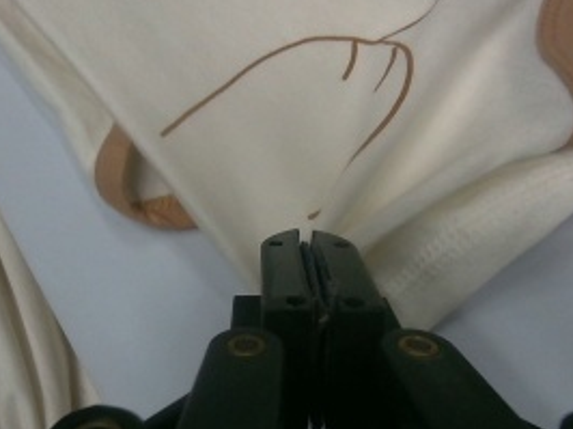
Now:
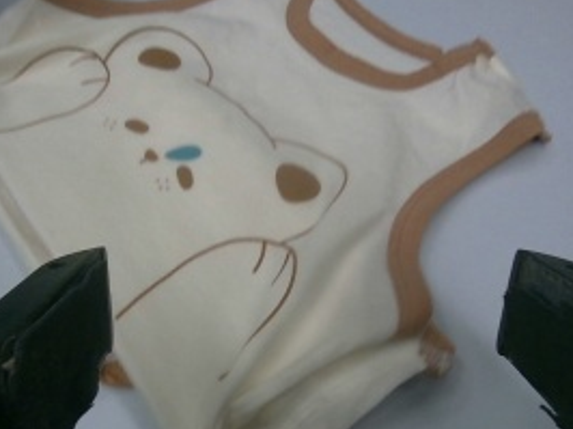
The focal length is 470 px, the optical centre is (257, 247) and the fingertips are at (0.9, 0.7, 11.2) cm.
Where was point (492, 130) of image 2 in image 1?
out of view
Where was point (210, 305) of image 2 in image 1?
[288, 120]
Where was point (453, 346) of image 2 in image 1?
out of view
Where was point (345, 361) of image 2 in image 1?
[490, 183]
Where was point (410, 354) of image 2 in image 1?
out of view
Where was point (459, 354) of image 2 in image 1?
out of view
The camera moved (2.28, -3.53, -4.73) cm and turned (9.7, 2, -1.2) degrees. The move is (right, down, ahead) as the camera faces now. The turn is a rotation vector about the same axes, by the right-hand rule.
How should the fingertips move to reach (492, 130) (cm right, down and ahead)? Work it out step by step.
Same point in image 1: out of view, so can't triangulate
Estimated depth ≈ 22.3 cm
Right of the camera = (x - centre x) · depth / focal length = (492 - 257) · 22.3 / 470 = 11.2 cm
Down from the camera = (y - centre y) · depth / focal length = (130 - 247) · 22.3 / 470 = -5.6 cm
From the fingertips = (right, down, depth) - fingertips = (11.2, -5.6, 22.3) - (0.9, 0.7, 11.2) = (10.3, -6.3, 11.1) cm
Is that point where the fingertips would close? no
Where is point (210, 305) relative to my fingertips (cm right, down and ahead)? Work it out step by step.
Same point in image 1: (288, 120)
Lens distortion: small
Corrected for the turn = (288, 120) rotated by (-9.7, -2, 1.2) degrees = (273, 203)
Shift in y = 203 - 305 = -102 px
Pixels from centre = 203 - 247 = -44 px
Depth = (focal length · move down - pixels from centre · move ahead) / shift = (470 · (-3.53) - (-44) · (-4.73)) / (-102) = (-1659.1 - 208.12) / (-102) = -1867.22 / (-102) = 18.3 cm
Right of the camera = (x - centre x) · depth / focal length = (210 - 257) · 18.3 / 470 = -1.8 cm
Down from the camera = (y - centre y) · depth / focal length = (305 - 247) · 18.3 / 470 = 2.3 cm
From the fingertips = (right, down, depth) - fingertips = (-1.8, 2.3, 18.3) - (0.9, 0.7, 11.2) = (-2.7, 1.6, 7.1) cm
Is that point where the fingertips would close? no
